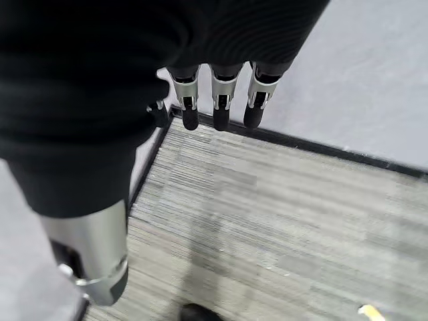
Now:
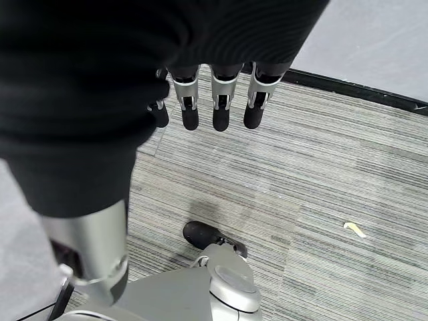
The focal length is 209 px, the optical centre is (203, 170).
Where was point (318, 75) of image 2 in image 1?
[318, 143]
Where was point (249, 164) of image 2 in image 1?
[251, 235]
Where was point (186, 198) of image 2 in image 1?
[182, 274]
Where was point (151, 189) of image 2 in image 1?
[145, 262]
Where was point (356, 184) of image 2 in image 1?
[367, 260]
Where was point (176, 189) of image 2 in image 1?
[171, 263]
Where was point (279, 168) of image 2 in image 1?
[283, 240]
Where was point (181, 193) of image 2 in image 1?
[177, 268]
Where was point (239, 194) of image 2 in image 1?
[241, 271]
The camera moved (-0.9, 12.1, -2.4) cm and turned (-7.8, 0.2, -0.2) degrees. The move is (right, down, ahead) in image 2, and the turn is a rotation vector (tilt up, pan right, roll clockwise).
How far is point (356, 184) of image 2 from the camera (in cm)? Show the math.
In image 1: (367, 260)
Lens distortion: small
With the camera's turn undone = (367, 260) rotated by (7.8, -0.2, 0.2) degrees = (358, 228)
Parallax in y = 228 - 184 = 44 px
Pixels from centre = 228 - 170 = 58 px
Depth = (focal length × move down - pixels from centre × move ahead) / parallax = (209 × 12.1 - 58 × (-2.4)) / 44 = (2528.9 - (-139.2)) / 44 = 2668.1 / 44 = 60.6 cm
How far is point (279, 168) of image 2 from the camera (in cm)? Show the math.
In image 1: (283, 240)
Lens distortion: small
With the camera's turn undone = (283, 240) rotated by (7.8, -0.2, 0.2) degrees = (279, 210)
Parallax in y = 210 - 168 = 42 px
Pixels from centre = 210 - 170 = 40 px
Depth = (focal length × move down - pixels from centre × move ahead) / parallax = (209 × 12.1 - 40 × (-2.4)) / 42 = (2528.9 - (-96)) / 42 = 2624.9 / 42 = 62.5 cm
